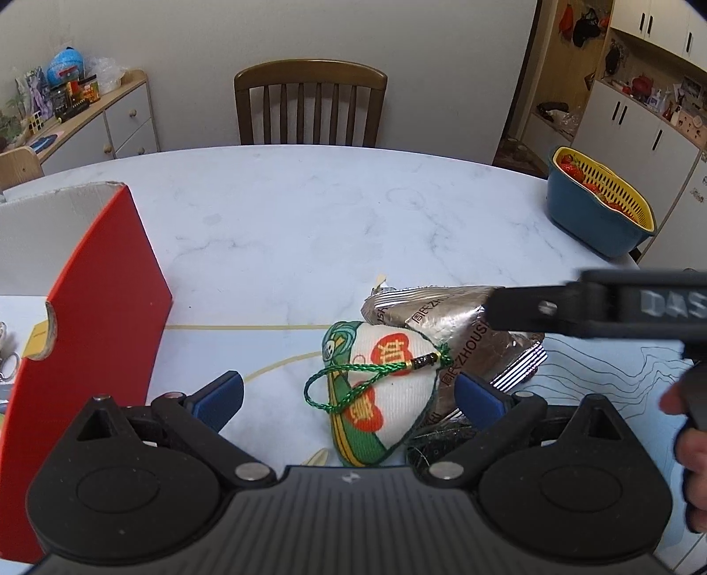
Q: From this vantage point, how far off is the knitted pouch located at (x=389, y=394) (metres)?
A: Roughly 0.140m
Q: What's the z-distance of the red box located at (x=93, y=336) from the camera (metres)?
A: Roughly 0.131m
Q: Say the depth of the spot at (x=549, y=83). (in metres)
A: Roughly 2.016m
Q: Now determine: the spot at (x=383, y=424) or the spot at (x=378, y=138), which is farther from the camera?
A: The spot at (x=378, y=138)
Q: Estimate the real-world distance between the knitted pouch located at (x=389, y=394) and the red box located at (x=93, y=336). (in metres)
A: Roughly 0.151m
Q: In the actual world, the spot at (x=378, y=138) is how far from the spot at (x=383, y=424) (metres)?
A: Roughly 1.119m
